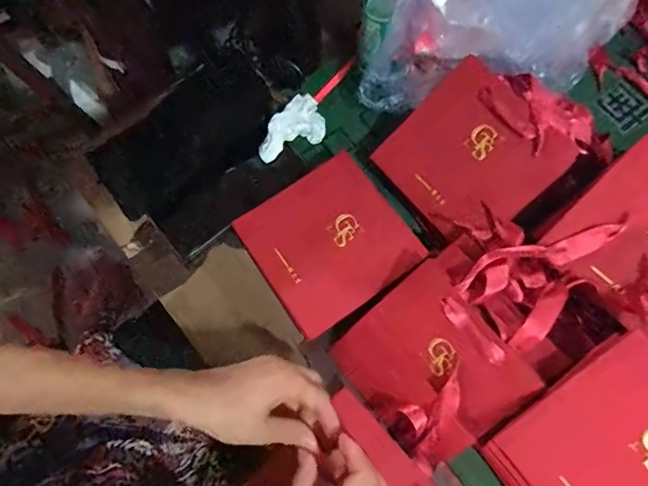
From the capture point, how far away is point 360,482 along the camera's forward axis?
363 millimetres

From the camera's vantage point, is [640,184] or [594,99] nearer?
[640,184]

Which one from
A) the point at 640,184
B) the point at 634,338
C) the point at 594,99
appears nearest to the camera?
the point at 634,338

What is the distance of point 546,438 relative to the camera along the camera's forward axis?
372 mm

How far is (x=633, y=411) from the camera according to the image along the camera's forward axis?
0.352m

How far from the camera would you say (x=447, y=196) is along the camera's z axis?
1.560 feet

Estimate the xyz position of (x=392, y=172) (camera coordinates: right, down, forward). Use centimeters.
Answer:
(7.1, -7.3, 49.2)

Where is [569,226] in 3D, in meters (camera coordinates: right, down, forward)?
(0.223, -0.015, 0.432)

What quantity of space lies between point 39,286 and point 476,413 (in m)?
0.884

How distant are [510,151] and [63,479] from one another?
49.5 centimetres

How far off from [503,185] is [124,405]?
0.377 meters

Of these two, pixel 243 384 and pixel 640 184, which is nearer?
pixel 243 384

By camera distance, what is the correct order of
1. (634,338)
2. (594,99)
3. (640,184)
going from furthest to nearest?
1. (594,99)
2. (640,184)
3. (634,338)

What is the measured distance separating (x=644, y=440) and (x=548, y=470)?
7.2 cm

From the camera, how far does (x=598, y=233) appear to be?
0.422m

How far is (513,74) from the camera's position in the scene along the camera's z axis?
0.451 m

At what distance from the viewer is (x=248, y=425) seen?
370mm

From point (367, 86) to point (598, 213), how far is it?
257 mm

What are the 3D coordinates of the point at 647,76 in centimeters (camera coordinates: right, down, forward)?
(38.7, -19.9, 56.9)

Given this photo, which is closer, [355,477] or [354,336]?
[355,477]

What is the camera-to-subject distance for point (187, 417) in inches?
14.13

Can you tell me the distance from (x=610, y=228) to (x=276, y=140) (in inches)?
13.04

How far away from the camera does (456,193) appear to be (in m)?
0.472
